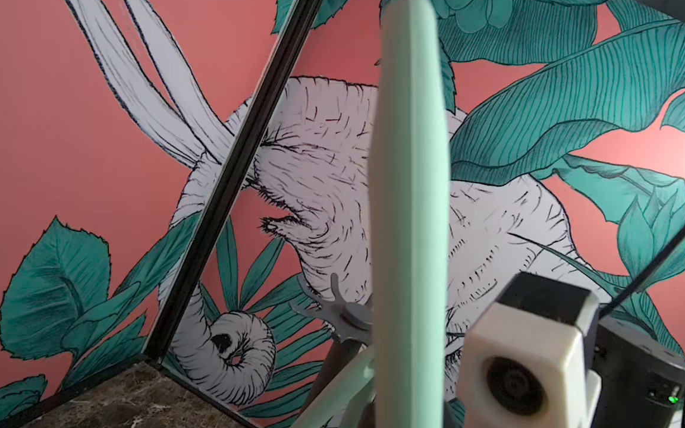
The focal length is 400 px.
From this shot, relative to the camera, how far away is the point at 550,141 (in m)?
0.671

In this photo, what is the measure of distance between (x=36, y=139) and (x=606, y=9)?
2.799 feet

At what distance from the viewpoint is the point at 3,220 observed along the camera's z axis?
51.0cm

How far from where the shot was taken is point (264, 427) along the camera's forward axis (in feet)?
2.791

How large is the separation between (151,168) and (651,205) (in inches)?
32.93

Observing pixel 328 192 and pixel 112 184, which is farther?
pixel 328 192

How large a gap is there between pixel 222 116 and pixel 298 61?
180 millimetres

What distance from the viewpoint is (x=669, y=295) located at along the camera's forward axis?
631 mm

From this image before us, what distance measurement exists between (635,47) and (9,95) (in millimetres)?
876

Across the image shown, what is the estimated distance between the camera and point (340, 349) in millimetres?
279

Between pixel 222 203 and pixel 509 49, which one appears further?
pixel 222 203

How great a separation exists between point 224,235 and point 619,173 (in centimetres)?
76.5

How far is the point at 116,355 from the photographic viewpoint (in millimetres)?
812

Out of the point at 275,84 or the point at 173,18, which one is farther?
the point at 275,84

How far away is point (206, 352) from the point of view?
0.882 meters

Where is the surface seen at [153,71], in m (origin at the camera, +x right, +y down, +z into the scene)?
(-0.253, -0.184, 0.590)

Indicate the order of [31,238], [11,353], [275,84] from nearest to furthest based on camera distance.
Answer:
[31,238], [11,353], [275,84]

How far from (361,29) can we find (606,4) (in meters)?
0.449

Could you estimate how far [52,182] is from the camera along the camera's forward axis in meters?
0.540

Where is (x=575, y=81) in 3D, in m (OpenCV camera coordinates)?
(0.420, -0.223, 0.653)

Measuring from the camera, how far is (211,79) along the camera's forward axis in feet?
2.263

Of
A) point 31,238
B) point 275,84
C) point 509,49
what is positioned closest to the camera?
point 31,238

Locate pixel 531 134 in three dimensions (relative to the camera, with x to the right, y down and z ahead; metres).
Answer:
(0.346, -0.137, 0.680)
